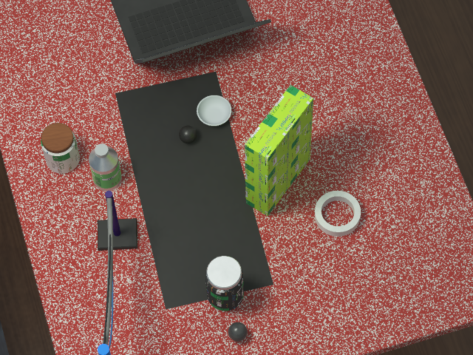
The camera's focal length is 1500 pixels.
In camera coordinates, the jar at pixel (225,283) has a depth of 10.6 feet.
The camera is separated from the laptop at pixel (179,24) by 12.0 feet.
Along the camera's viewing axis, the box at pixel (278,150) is 10.6 feet out.
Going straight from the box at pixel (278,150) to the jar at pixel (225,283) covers 1.0 feet.
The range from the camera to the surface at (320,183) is 11.4 feet.
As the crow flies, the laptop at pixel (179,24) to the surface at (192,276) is 2.2 feet.
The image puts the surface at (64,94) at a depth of 11.8 feet.
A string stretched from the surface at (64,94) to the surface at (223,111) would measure 1.3 feet.
